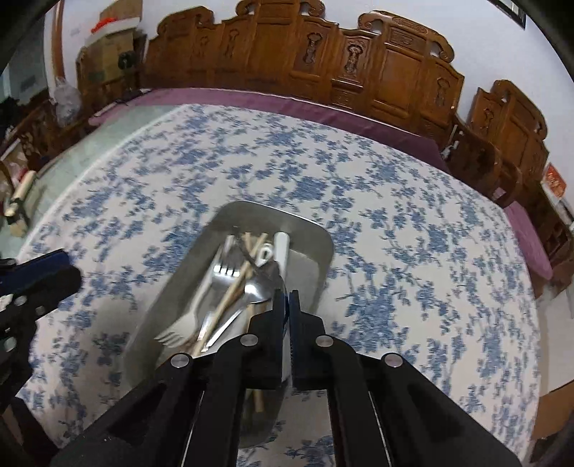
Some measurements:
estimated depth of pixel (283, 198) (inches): 12.4
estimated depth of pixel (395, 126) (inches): 36.1
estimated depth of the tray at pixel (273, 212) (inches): 8.9
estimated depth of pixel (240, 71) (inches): 38.5
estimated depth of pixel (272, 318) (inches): 3.9
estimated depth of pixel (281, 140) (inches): 16.8
